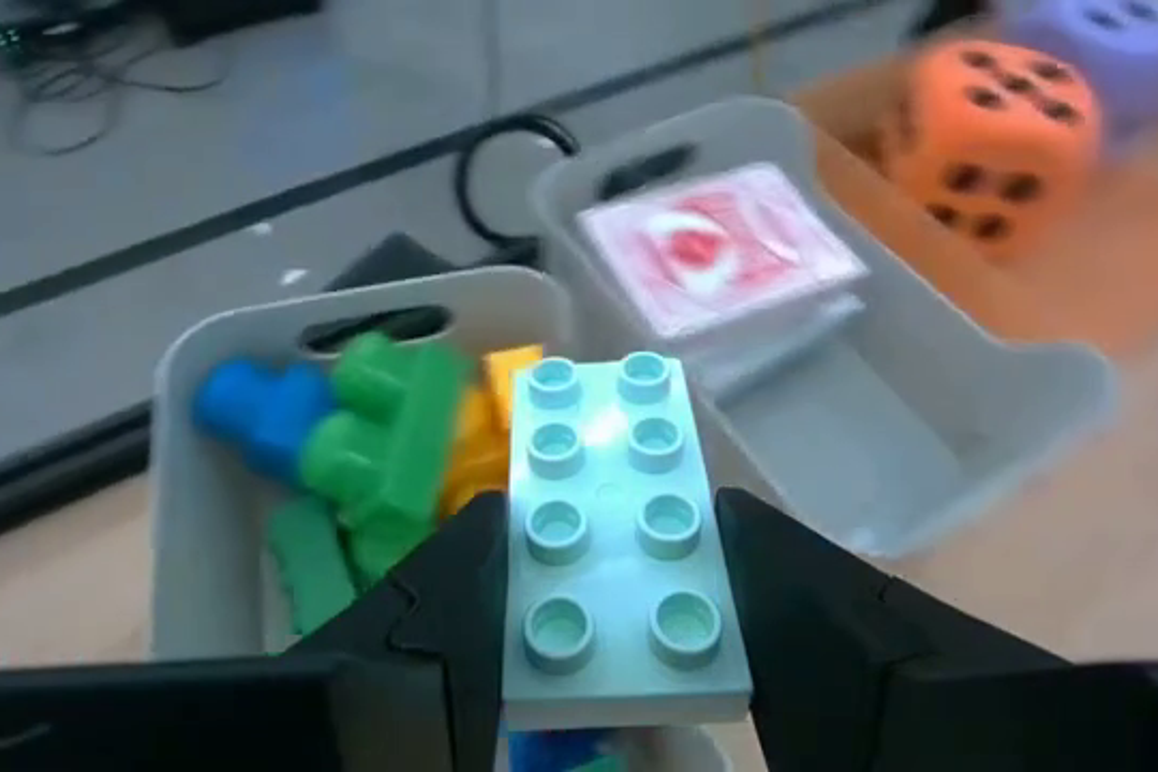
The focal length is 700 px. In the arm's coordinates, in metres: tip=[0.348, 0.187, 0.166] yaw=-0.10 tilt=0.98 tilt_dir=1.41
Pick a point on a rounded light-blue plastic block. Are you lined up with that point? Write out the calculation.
Rounded light-blue plastic block: at (264, 406)
Spot straight below the gripper: (612, 514)
Gap right in the image: about -0.097 m
Gap up in the image: about 0.083 m
Image right, in the arm's axes = (cos(yaw), sin(yaw)) = (cos(-0.10), sin(-0.10)) = (0.995, -0.100)
Image up, in the arm's axes = (-sin(yaw), cos(yaw)) = (0.100, 0.995)
Move = gap right * image right + gap up * image up = -0.097 * (0.995, -0.100) + 0.083 * (0.100, 0.995) = (-0.088, 0.092) m
New position = tip + move = (0.348, 0.187) + (-0.088, 0.092) = (0.260, 0.279) m
Distance to move = sqrt((-0.088)^2 + 0.092^2) = 0.127 m
Lined up (within 0.02 m)? 0.127 >= 0.02, so no
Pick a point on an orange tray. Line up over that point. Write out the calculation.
Orange tray: at (1126, 266)
Spot straight below the gripper: (612, 514)
Gap right in the image: about 0.322 m
Gap up in the image: about 0.231 m
Image right, in the arm's axes = (cos(yaw), sin(yaw)) = (cos(-0.10), sin(-0.10)) = (0.995, -0.100)
Image up, in the arm's axes = (-sin(yaw), cos(yaw)) = (0.100, 0.995)
Move = gap right * image right + gap up * image up = 0.322 * (0.995, -0.100) + 0.231 * (0.100, 0.995) = (0.343, 0.198) m
New position = tip + move = (0.348, 0.187) + (0.343, 0.198) = (0.691, 0.385) m
Distance to move = sqrt(0.343^2 + 0.198^2) = 0.396 m
Lined up before the move (within 0.02 m)? 0.396 >= 0.02, so no
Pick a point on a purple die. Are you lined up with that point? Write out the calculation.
Purple die: at (1131, 41)
Spot straight below the gripper: (612, 514)
Gap right in the image: about 0.301 m
Gap up in the image: about 0.313 m
Image right, in the arm's axes = (cos(yaw), sin(yaw)) = (cos(-0.10), sin(-0.10)) = (0.995, -0.100)
Image up, in the arm's axes = (-sin(yaw), cos(yaw)) = (0.100, 0.995)
Move = gap right * image right + gap up * image up = 0.301 * (0.995, -0.100) + 0.313 * (0.100, 0.995) = (0.331, 0.281) m
New position = tip + move = (0.348, 0.187) + (0.331, 0.281) = (0.679, 0.468) m
Distance to move = sqrt(0.331^2 + 0.281^2) = 0.434 m
Lined up (within 0.02 m)? 0.434 >= 0.02, so no
